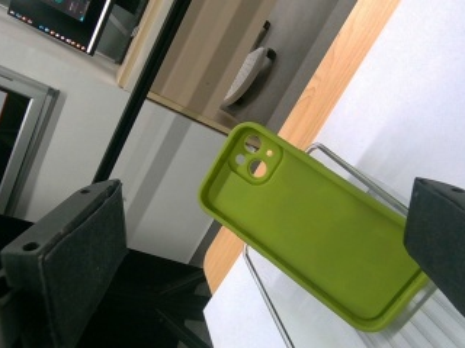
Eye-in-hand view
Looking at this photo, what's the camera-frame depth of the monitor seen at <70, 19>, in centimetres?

approx. 142.7 centimetres

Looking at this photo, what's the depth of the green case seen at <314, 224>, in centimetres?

approx. 21.6 centimetres

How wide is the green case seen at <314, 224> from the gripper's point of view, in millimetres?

approx. 75 millimetres

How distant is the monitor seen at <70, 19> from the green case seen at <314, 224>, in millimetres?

approx. 1625 millimetres

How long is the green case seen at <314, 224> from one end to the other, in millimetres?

approx. 155 millimetres

